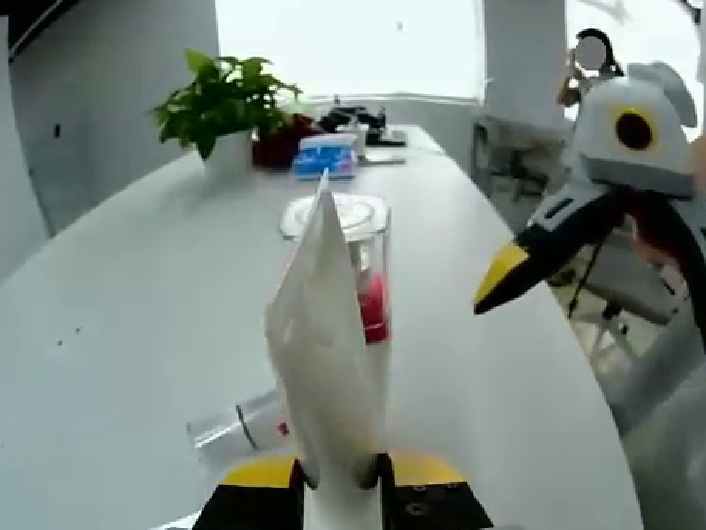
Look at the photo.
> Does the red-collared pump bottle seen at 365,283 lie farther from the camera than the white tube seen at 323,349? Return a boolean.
True
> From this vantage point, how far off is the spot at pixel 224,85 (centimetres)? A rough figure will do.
The spot at pixel 224,85 sits about 68 cm away.
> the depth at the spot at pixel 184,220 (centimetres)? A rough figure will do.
That's 59 cm.
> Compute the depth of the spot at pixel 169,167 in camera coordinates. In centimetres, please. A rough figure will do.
Roughly 115 cm from the viewpoint.
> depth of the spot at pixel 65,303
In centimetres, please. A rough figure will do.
Depth: 37 cm.
